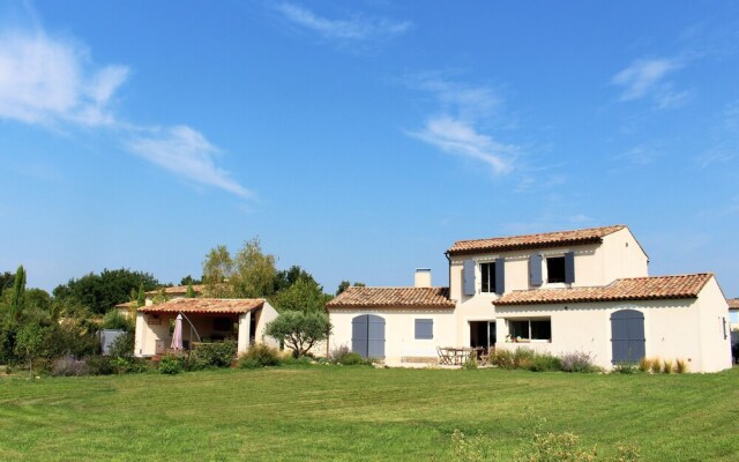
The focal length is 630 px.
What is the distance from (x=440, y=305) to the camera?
29.1m

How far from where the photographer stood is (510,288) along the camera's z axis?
28.2 meters

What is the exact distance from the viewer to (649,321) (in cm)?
2319

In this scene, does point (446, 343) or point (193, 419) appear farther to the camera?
point (446, 343)

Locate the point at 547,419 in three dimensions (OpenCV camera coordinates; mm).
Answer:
(2931, 3101, 10320)

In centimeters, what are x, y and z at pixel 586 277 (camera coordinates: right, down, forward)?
(902, 195, 2617)

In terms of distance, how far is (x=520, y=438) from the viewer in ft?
28.4

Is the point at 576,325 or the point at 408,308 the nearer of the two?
the point at 576,325

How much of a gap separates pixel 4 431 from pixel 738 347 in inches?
1317

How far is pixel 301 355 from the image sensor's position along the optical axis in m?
29.5

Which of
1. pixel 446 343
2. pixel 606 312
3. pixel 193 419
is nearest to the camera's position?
pixel 193 419

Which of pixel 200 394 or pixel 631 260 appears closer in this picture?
pixel 200 394

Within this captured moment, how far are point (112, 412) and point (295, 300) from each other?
32301 millimetres

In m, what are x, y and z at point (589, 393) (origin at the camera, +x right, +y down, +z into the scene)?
(5.10, 3.76, 14.55)

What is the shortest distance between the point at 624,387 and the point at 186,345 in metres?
22.6

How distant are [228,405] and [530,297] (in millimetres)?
16864

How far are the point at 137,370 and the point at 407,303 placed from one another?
12512 millimetres

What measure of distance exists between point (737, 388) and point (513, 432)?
9033 mm

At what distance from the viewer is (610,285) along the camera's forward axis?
2552cm

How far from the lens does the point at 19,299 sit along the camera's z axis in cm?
3281

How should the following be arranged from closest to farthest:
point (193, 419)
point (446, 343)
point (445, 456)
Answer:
point (445, 456) → point (193, 419) → point (446, 343)

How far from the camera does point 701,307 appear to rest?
2242 centimetres

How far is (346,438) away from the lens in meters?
8.81
